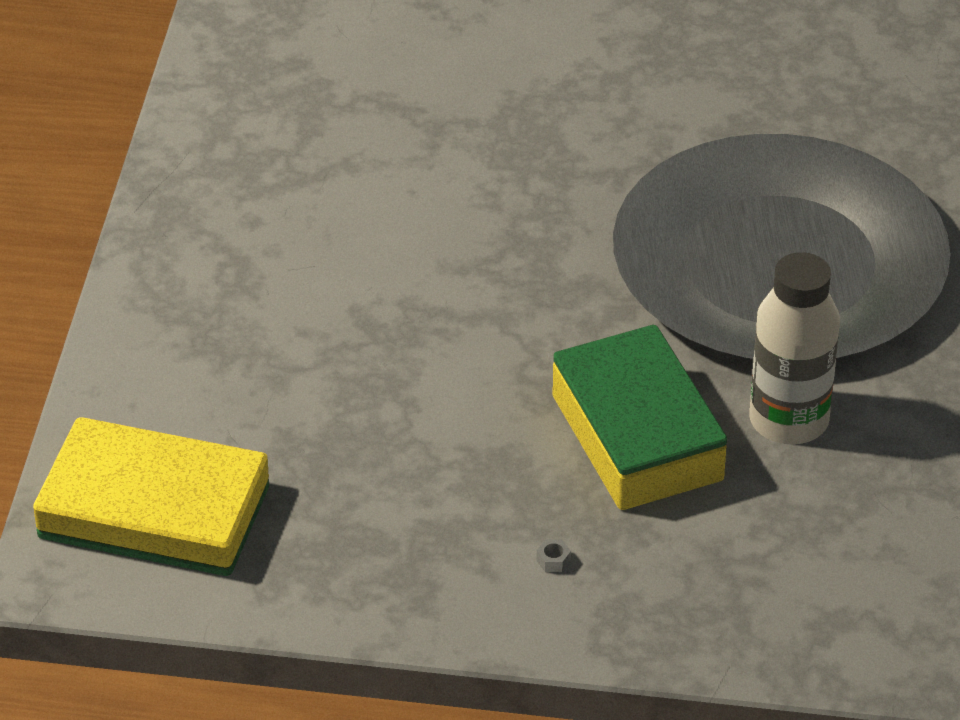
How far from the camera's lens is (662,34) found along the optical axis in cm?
208.4

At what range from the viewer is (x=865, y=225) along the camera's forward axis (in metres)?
1.948

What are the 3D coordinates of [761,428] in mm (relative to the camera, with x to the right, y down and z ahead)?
(157, 38, 1829)

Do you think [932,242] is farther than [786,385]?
Yes

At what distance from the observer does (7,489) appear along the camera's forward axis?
2746 millimetres

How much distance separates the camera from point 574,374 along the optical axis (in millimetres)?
1818

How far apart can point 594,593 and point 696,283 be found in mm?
245

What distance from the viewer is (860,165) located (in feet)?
6.470

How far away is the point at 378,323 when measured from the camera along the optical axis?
6.222 ft

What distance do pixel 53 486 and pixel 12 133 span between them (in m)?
1.346

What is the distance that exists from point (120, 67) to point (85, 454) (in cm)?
139.8

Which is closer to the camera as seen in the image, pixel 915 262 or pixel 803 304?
pixel 803 304

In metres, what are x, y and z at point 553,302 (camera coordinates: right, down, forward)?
(0.043, -0.033, 1.909)

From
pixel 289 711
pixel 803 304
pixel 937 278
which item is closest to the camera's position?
pixel 803 304

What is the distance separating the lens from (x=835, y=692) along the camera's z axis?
5.579 ft

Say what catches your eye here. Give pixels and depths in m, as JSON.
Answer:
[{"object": "bottle", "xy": [795, 352], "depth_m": 1.777}]

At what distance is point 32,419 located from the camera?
280.4 centimetres

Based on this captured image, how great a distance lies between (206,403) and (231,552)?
0.130 m
